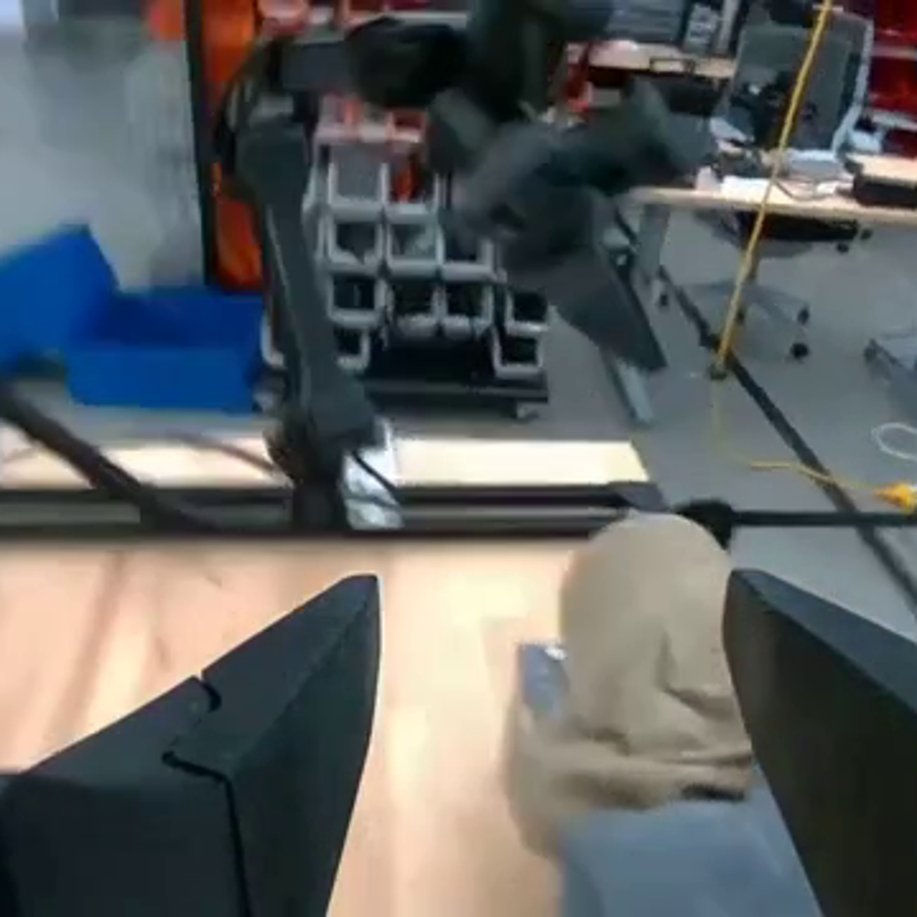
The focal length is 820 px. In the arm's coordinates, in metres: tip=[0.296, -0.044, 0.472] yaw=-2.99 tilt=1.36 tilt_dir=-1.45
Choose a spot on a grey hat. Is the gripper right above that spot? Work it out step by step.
Grey hat: pixel (722, 867)
Spot straight below the gripper: below the picture
Gap right in the picture: about 0.125 m
Gap up in the picture: about 0.115 m
Picture right, in the arm's axes = (cos(yaw), sin(yaw)) = (cos(-2.99), sin(-2.99)) = (-0.989, -0.151)
Picture up, in the arm's axes = (-sin(yaw), cos(yaw)) = (0.151, -0.989)
Move = gap right * picture right + gap up * picture up = 0.125 * (-0.989, -0.151) + 0.115 * (0.151, -0.989) = (-0.106, -0.133) m
New position = tip + move = (0.296, -0.044) + (-0.106, -0.133) = (0.190, -0.177) m
Distance to move = sqrt((-0.106)^2 + (-0.133)^2) = 0.170 m
Lined up (within 0.02 m)? 0.170 >= 0.02, so no
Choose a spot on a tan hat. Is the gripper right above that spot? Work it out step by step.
Tan hat: pixel (645, 648)
Spot straight below the gripper: below the picture
Gap right in the picture: about 0.120 m
Gap up in the picture: about 0.254 m
Picture right, in the arm's axes = (cos(yaw), sin(yaw)) = (cos(-2.99), sin(-2.99)) = (-0.989, -0.151)
Picture up, in the arm's axes = (-sin(yaw), cos(yaw)) = (0.151, -0.989)
Move = gap right * picture right + gap up * picture up = 0.120 * (-0.989, -0.151) + 0.254 * (0.151, -0.989) = (-0.080, -0.269) m
New position = tip + move = (0.296, -0.044) + (-0.080, -0.269) = (0.216, -0.313) m
Distance to move = sqrt((-0.080)^2 + (-0.269)^2) = 0.281 m
Lined up (within 0.02 m)? 0.281 >= 0.02, so no
